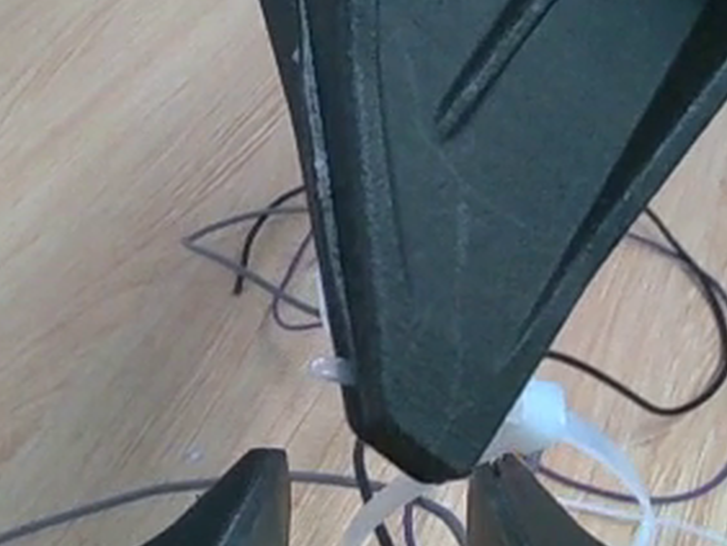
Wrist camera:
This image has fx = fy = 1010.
How far does the camera sit from pixel (614,186)? Use millimetres. Number only. 117
Determine whether pixel (635,109) is positioned at a distance of less than 70 mm from the camera. No.
Taking depth into account, what's the distance between pixel (122,225) and pixel (622,209)? Use millimetres. Number only. 331
Could you work out the distance between pixel (614,186) and pixel (635,109)? Use millimetres. Number only. 11
How far does pixel (596,524) lie from the point of view of this shot? Use millimetres. Number only. 303
Can you measure pixel (650,441) to pixel (596,524)? Use millimetres. Number only. 39
What's the distance to pixel (122,225) from the camera position? Use millimetres. Number only. 420
